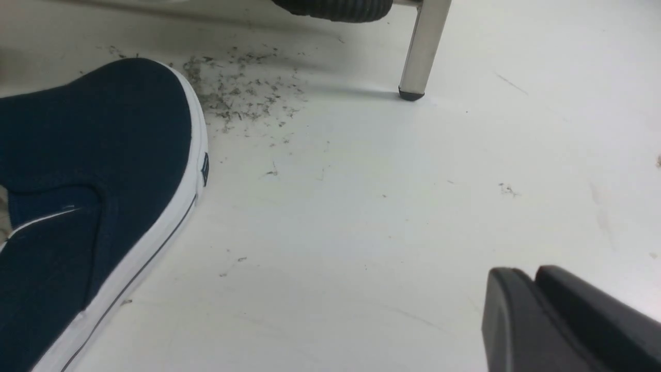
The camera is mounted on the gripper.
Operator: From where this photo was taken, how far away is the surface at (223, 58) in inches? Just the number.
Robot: 15.6
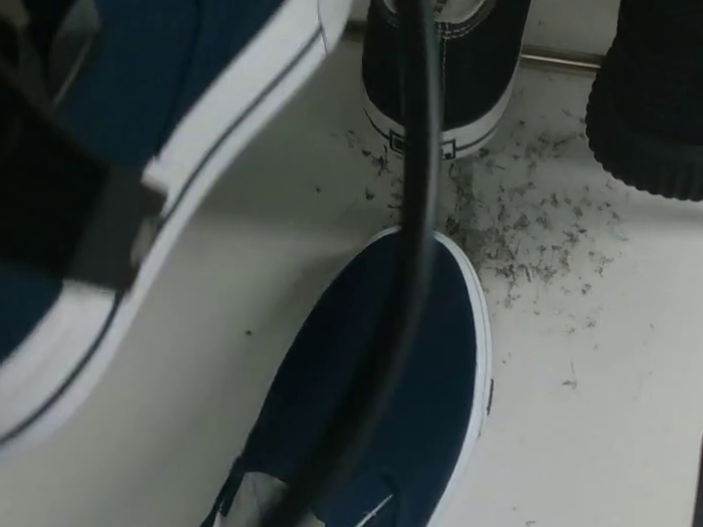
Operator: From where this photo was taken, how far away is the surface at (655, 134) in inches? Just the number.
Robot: 14.6
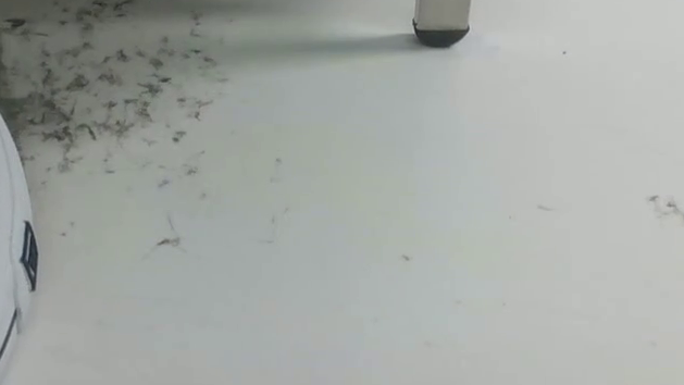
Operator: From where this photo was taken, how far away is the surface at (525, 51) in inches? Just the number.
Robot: 15.7
